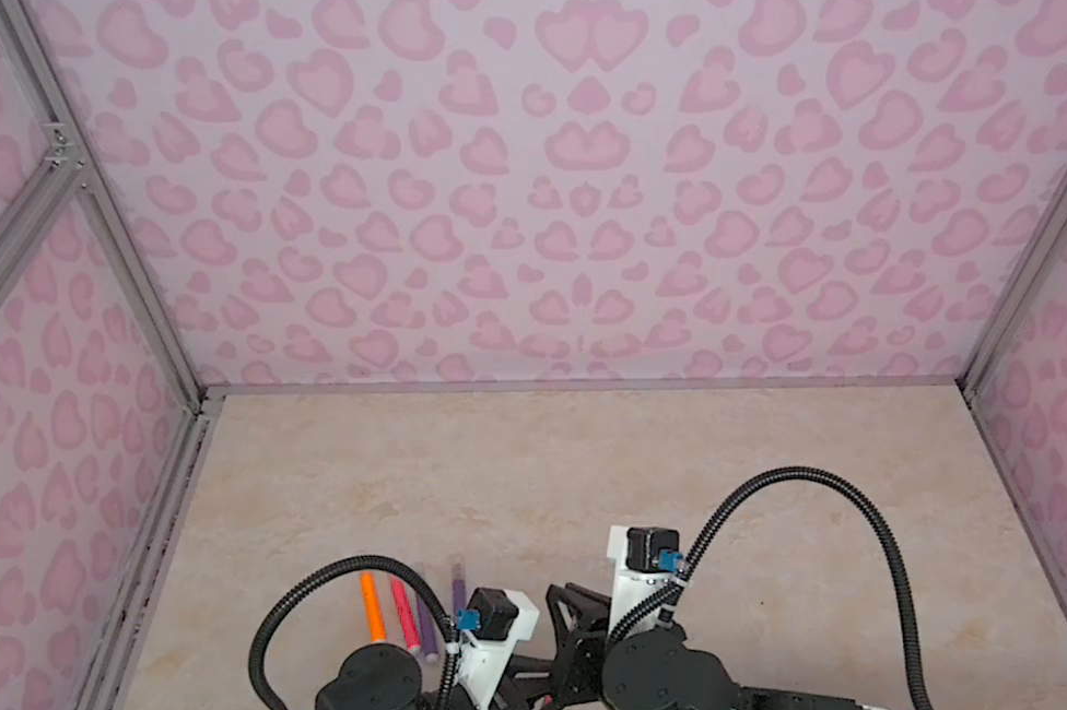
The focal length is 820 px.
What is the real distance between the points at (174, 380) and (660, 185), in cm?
75.4
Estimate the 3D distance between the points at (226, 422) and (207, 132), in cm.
41.8
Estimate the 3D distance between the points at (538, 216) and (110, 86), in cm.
50.8
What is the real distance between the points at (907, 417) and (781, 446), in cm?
20.8
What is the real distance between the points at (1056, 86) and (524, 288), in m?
0.668
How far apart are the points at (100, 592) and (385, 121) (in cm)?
68.5
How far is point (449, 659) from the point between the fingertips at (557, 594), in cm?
13.4
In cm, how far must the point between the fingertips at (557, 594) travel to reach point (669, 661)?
20.6
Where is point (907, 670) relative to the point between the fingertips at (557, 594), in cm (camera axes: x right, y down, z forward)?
21.9, 1.8, -17.8
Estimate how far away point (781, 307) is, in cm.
116.6
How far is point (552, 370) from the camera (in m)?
1.252
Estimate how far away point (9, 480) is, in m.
0.878
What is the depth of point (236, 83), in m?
0.919
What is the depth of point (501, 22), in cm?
87.9
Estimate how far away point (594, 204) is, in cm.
104.3
